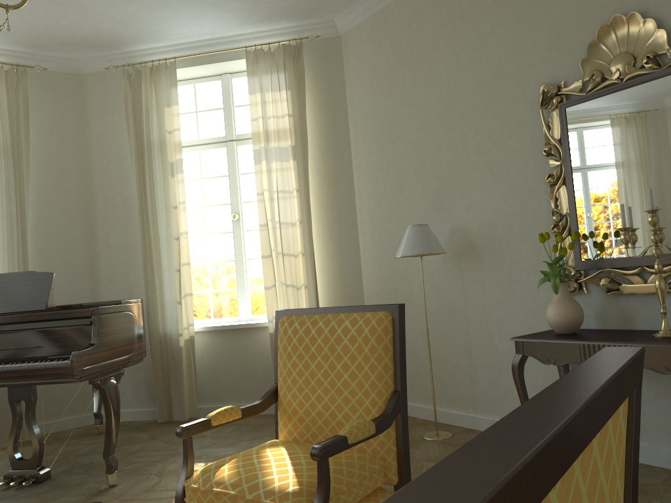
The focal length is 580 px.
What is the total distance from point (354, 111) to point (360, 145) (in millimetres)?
322

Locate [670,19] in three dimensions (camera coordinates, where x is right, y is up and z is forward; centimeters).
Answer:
(181, 125, 314)

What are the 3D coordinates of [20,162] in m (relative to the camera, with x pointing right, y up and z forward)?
(-2.88, 0.81, 5.31)

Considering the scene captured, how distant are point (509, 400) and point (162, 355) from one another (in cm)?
319

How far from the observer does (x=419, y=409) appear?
4.80 m

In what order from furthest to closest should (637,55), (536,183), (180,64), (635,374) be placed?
(180,64), (536,183), (637,55), (635,374)

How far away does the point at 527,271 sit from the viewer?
12.9ft

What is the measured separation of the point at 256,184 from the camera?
17.6ft

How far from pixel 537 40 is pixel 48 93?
14.9 ft

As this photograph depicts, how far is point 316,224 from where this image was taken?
17.9 feet

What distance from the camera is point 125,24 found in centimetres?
513

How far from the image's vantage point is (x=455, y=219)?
4.43m

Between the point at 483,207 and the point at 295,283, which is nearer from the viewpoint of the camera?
the point at 483,207

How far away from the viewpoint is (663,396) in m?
3.25

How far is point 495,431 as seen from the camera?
41 centimetres

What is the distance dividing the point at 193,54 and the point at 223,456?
11.9ft

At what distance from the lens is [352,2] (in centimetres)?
509

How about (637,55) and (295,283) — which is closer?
(637,55)

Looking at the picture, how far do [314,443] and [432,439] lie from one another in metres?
2.02

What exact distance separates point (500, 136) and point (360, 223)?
1.69m

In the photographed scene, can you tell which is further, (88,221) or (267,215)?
(88,221)

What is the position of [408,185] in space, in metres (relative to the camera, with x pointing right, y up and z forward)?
(0.61, 0.55, 4.83)

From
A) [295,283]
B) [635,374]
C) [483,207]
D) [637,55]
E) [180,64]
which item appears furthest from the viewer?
[180,64]
